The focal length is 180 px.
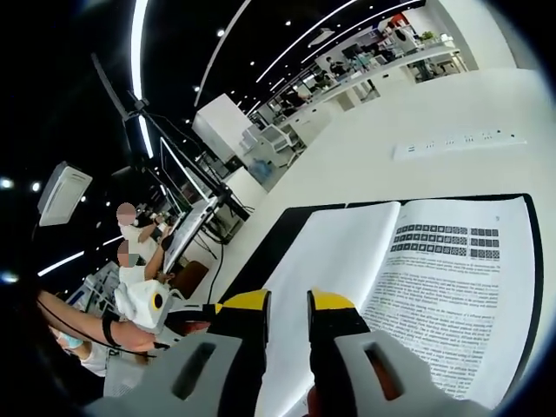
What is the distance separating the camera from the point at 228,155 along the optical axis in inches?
168.03

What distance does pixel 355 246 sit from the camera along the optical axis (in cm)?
22.0

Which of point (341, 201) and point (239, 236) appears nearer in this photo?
point (341, 201)

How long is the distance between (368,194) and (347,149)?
0.239 meters

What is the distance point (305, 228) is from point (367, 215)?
12.8 centimetres

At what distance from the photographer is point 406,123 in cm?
35.2

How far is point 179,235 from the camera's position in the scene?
550 millimetres

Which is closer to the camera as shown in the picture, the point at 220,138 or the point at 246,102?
the point at 220,138

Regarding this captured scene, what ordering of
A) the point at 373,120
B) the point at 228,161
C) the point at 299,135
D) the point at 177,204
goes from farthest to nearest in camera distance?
the point at 228,161 > the point at 299,135 > the point at 177,204 > the point at 373,120

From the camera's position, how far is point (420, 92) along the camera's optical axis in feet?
1.363

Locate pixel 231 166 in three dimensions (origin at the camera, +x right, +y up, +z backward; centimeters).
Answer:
(-138.6, 118.7, -448.3)

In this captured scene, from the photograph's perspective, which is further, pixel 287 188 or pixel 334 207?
pixel 287 188

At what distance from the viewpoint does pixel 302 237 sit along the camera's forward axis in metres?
0.327

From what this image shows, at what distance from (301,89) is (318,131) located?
306.9 centimetres

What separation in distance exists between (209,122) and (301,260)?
4.512m

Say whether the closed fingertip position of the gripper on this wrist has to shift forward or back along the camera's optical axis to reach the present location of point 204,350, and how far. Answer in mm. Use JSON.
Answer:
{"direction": "back", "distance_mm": 77}

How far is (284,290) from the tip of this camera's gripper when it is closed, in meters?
0.140

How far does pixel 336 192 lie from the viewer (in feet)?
1.183

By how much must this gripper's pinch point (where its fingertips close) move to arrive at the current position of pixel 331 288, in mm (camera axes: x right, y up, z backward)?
(51, -29, -74)

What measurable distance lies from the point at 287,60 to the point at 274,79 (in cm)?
76.3

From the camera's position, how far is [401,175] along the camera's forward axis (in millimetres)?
256

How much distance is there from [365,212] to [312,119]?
8.200 ft

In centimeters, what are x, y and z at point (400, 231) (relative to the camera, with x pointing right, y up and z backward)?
(13.2, -2.2, -18.1)

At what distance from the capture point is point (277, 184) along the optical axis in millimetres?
660

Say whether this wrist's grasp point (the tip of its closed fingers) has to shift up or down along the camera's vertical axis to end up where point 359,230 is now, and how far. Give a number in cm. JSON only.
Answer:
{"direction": "up", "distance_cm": 3.7}

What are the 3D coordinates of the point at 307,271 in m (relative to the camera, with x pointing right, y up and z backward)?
(0.032, -0.085, -0.252)

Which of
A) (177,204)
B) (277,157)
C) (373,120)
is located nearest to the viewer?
(373,120)
